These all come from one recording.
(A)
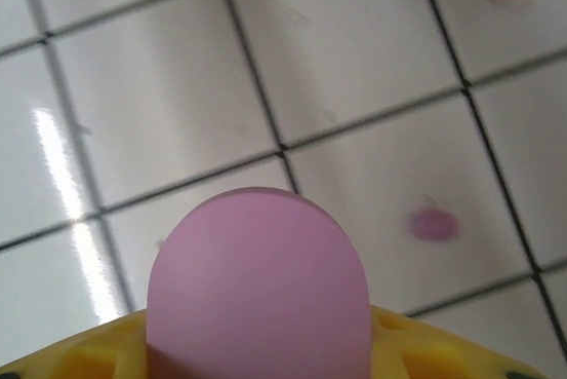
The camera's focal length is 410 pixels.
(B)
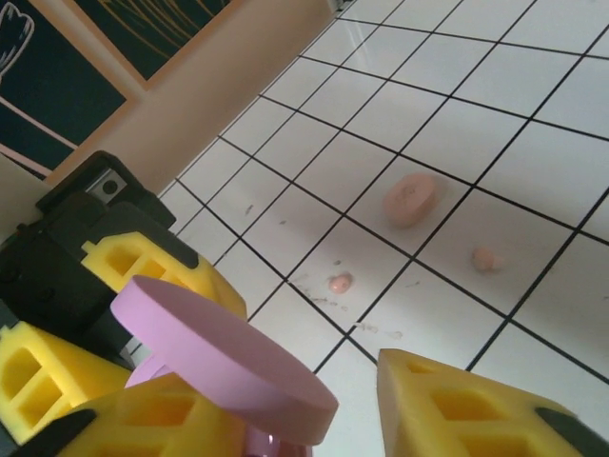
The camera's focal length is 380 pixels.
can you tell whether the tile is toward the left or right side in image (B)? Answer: right
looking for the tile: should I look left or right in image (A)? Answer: left
